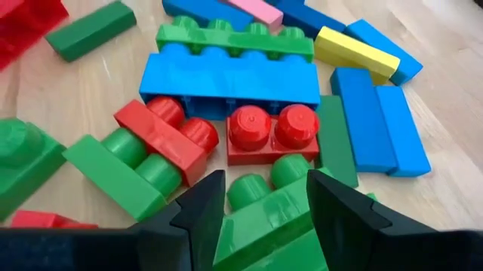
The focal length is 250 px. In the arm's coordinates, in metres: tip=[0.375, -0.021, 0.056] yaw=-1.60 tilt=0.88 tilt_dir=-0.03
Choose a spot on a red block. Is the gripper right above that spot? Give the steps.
Red block: pixel (266, 136)
Where the gripper would land: (262, 200)
Offset right in the image ≈ 0.003 m
Offset up in the image ≈ 0.040 m
Image right, in the arm's axes = (cos(yaw), sin(yaw)) = (cos(-1.60), sin(-1.60)) = (-0.029, -1.000)
Image up, in the arm's axes = (-sin(yaw), cos(yaw)) = (1.000, -0.029)
Move = offset right * image right + offset up * image up = 0.003 * (-0.029, -1.000) + 0.040 * (1.000, -0.029) = (0.040, -0.004) m
Goal = tip + move = (0.375, -0.021) + (0.040, -0.004) = (0.415, -0.025) m
Distance to move = sqrt(0.040^2 + (-0.004)^2) = 0.040 m
Lined up (within 0.02 m)? 0.040 >= 0.02, so no
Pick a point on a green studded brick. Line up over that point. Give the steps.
Green studded brick: pixel (289, 44)
Where the gripper would land: (262, 200)
Offset right in the image ≈ 0.025 m
Offset up in the image ≈ 0.126 m
Image right, in the arm's axes = (cos(yaw), sin(yaw)) = (cos(-1.60), sin(-1.60)) = (-0.029, -1.000)
Image up, in the arm's axes = (-sin(yaw), cos(yaw)) = (1.000, -0.029)
Move = offset right * image right + offset up * image up = 0.025 * (-0.029, -1.000) + 0.126 * (1.000, -0.029) = (0.125, -0.029) m
Goal = tip + move = (0.375, -0.021) + (0.125, -0.029) = (0.500, -0.050) m
Distance to move = sqrt(0.125^2 + (-0.029)^2) = 0.128 m
Lined up to begin with (within 0.02 m)? 0.128 >= 0.02, so no
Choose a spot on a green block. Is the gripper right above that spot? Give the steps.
Green block: pixel (83, 36)
Where the gripper would land: (262, 200)
Offset right in the image ≈ -0.150 m
Offset up in the image ≈ 0.143 m
Image right, in the arm's axes = (cos(yaw), sin(yaw)) = (cos(-1.60), sin(-1.60)) = (-0.029, -1.000)
Image up, in the arm's axes = (-sin(yaw), cos(yaw)) = (1.000, -0.029)
Move = offset right * image right + offset up * image up = -0.150 * (-0.029, -1.000) + 0.143 * (1.000, -0.029) = (0.147, 0.146) m
Goal = tip + move = (0.375, -0.021) + (0.147, 0.146) = (0.522, 0.125) m
Distance to move = sqrt(0.147^2 + 0.146^2) = 0.207 m
Lined up (within 0.02 m)? 0.207 >= 0.02, so no
